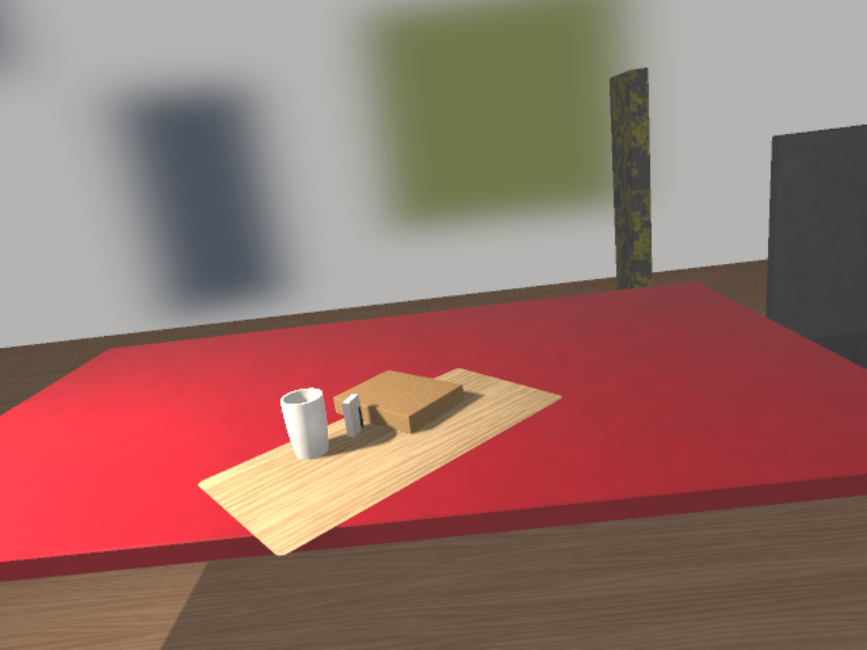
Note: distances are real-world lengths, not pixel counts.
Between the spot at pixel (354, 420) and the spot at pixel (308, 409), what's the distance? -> Roughly 9 centimetres
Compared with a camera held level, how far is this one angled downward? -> Roughly 16 degrees
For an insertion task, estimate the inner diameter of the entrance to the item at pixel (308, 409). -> Roughly 5 centimetres
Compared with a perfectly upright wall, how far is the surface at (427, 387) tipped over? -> Roughly 90 degrees
